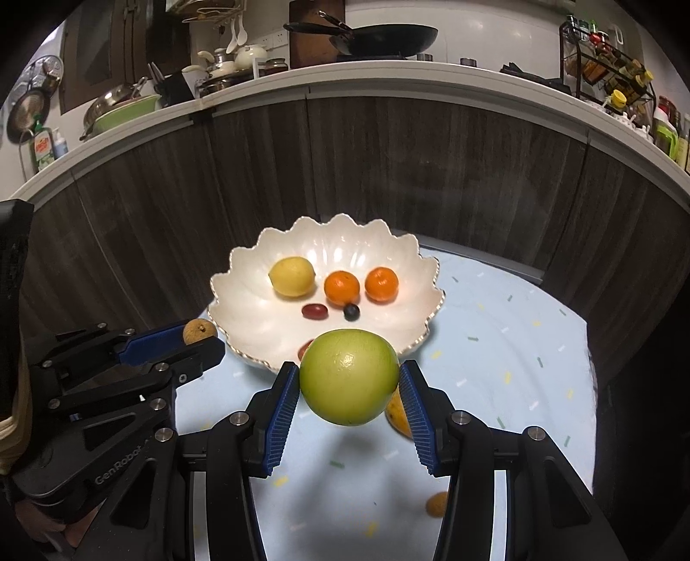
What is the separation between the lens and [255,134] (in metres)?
0.574

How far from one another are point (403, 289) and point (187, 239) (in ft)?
2.304

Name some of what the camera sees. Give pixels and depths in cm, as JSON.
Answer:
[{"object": "light blue cloth", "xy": [509, 328], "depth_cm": 31.5}, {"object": "green apple", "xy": [349, 376], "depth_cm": 10.4}, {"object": "bowl", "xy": [242, 298], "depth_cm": 33.9}]

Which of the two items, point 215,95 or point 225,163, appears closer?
point 215,95

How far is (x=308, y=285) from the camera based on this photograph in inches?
13.63

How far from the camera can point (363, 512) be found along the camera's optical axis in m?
0.175

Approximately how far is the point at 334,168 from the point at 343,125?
0.350 feet

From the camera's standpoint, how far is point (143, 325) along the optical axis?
2.045 ft

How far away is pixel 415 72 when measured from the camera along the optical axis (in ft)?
1.086

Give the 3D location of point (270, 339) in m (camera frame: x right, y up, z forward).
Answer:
(-0.095, -0.051, 0.312)

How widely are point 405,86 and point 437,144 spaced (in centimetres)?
13.3

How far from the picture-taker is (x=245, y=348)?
269mm

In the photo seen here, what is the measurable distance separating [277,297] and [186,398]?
187mm

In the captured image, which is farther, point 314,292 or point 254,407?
point 314,292

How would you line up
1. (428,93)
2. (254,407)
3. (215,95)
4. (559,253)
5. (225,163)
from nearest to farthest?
(254,407)
(428,93)
(559,253)
(215,95)
(225,163)

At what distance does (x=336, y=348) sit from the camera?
111mm

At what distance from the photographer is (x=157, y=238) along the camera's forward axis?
60.5 cm

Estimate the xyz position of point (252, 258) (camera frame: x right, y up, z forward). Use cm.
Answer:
(-14.0, 5.7, 36.9)
